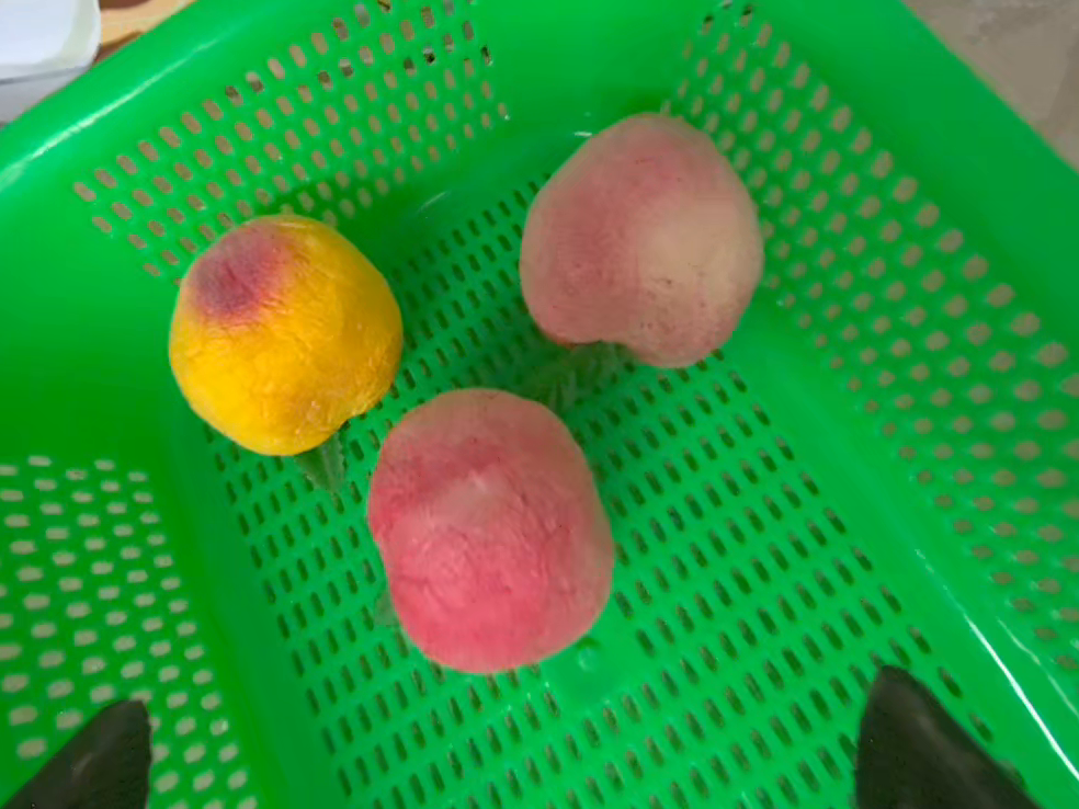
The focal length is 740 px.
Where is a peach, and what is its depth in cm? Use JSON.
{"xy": [485, 511], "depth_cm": 17.8}
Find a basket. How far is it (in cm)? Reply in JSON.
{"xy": [989, 475], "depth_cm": 18.7}
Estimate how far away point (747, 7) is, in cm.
19.5
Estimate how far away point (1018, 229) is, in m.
0.155
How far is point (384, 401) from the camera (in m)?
0.258
